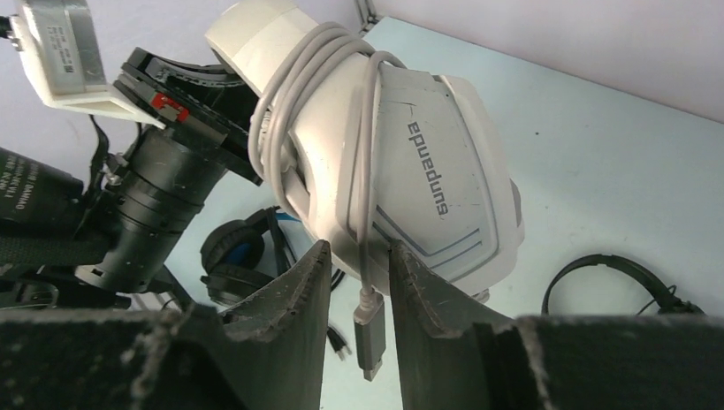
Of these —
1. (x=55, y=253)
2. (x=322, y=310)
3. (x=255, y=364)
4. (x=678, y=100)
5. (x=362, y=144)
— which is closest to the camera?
(x=255, y=364)

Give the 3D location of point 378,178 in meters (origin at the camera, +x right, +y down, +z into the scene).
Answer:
(0.006, -0.010, 0.141)

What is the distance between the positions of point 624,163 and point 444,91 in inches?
21.06

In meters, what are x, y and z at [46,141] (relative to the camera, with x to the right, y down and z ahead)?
(-0.484, -0.097, 0.573)

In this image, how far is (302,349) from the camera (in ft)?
0.267

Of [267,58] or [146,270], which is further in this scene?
[146,270]

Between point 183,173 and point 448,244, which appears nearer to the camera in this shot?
point 448,244

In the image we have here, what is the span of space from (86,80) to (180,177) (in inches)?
2.87

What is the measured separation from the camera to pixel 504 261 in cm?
16.0

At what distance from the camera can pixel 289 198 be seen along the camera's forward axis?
0.522ft

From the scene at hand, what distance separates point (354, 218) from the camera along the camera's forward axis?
14.2 centimetres

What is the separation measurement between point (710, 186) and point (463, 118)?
55.8cm

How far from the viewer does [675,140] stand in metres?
0.550

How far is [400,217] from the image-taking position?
14.4 centimetres

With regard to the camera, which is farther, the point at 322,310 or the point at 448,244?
the point at 448,244

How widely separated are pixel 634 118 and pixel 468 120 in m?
0.583

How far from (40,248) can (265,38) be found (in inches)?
6.71

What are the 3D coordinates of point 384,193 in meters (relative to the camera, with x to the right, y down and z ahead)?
(0.008, -0.004, 0.142)

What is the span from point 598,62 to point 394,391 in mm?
591

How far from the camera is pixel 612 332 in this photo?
33 millimetres

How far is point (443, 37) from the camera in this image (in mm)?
777

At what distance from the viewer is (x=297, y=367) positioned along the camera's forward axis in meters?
0.075

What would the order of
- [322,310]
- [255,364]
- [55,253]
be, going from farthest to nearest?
[55,253], [322,310], [255,364]
